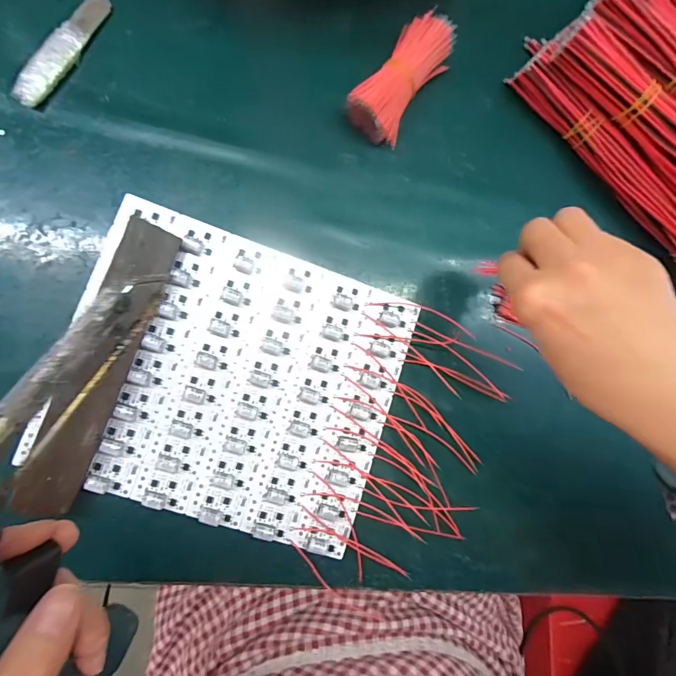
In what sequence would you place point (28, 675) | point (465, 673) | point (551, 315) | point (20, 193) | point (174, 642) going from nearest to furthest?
point (28, 675), point (551, 315), point (20, 193), point (465, 673), point (174, 642)

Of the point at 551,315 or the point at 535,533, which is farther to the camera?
the point at 535,533

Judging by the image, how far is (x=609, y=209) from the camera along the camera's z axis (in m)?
0.370

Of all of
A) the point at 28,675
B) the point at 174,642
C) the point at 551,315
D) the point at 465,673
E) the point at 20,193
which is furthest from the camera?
the point at 174,642

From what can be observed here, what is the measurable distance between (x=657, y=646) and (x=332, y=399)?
56.1 centimetres

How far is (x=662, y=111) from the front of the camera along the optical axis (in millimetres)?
315

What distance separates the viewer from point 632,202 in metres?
0.359

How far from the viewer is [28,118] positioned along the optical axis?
28.6 centimetres

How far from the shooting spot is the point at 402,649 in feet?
1.093

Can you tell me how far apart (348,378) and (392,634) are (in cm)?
21.7

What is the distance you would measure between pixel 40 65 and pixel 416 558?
45.2cm

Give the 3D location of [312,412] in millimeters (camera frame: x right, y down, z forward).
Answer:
(-19, 57, 311)

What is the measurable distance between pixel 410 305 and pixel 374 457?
0.403 ft

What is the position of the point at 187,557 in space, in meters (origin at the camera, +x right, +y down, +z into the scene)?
(-0.105, 0.153, 0.283)

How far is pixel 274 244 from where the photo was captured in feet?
1.055

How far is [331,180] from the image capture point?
328mm

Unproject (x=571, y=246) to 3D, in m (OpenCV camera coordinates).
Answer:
(0.131, -0.051, 0.231)

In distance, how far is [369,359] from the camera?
321mm

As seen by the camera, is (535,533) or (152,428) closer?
(152,428)

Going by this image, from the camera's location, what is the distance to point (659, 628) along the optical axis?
1.706ft

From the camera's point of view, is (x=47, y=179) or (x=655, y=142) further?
(x=655, y=142)

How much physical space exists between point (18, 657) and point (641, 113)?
1.615 ft

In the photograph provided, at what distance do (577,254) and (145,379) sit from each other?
0.284m
